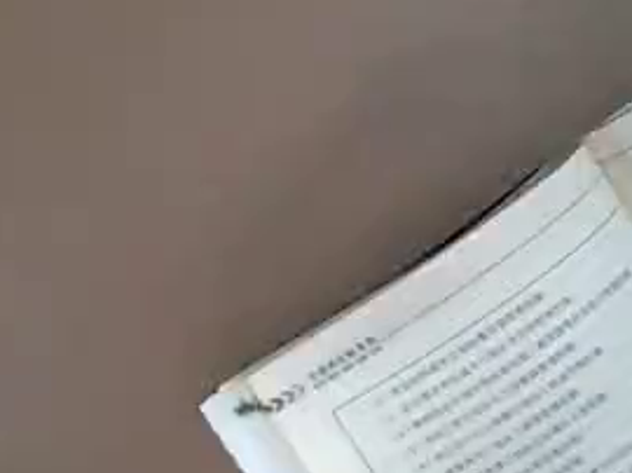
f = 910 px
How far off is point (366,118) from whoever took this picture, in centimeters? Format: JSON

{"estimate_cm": 32.5}

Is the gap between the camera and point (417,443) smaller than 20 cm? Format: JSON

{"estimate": false}

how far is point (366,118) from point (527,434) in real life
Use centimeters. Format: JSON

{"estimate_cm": 12.1}

